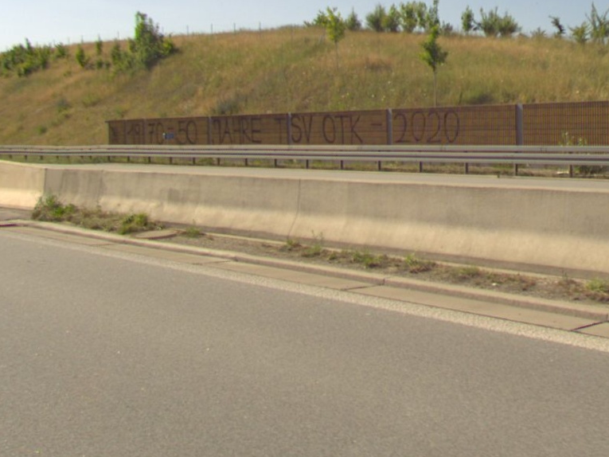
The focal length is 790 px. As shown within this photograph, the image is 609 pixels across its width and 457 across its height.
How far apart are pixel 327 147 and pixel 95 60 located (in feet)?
180

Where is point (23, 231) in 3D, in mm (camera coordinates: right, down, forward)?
(-4401, -10, 13621)

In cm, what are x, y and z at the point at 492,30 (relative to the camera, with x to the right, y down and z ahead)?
(1371, -1403, 5605)

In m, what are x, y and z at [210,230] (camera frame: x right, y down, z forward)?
(-1.30, 0.01, 11.72)

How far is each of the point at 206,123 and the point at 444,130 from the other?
14913mm

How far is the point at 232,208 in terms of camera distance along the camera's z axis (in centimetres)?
1154

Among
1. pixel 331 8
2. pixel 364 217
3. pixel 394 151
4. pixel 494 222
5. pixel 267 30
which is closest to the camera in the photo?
pixel 494 222

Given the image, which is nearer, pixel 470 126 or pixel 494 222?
pixel 494 222

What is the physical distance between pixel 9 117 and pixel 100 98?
12.5m

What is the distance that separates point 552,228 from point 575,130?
688 inches

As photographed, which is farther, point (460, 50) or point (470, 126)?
point (460, 50)

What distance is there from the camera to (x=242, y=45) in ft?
201

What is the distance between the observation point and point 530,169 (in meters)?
25.1

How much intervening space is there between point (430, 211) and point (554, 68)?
3247 centimetres

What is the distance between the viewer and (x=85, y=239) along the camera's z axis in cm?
1255

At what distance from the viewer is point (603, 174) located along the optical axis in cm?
2226

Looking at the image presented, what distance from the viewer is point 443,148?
26.1m

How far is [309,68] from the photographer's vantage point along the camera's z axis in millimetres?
48983

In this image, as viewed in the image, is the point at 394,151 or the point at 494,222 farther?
the point at 394,151

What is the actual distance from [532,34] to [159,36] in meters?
31.4

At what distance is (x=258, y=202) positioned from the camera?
11.1m

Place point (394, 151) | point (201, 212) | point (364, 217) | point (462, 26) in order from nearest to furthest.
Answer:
point (364, 217), point (201, 212), point (394, 151), point (462, 26)

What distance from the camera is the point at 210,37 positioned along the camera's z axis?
68661 mm
